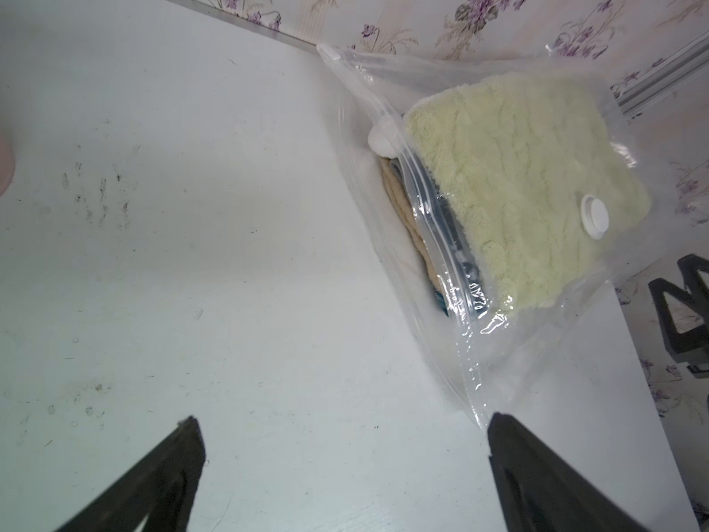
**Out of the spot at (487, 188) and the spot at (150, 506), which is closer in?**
spot at (150, 506)

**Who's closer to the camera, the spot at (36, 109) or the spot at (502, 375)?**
spot at (36, 109)

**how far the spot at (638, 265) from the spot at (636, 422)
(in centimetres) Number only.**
29.9

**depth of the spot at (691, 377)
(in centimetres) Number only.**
55.6

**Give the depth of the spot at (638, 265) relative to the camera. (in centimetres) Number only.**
62.2

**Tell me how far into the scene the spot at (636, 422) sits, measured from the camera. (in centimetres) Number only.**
50.2

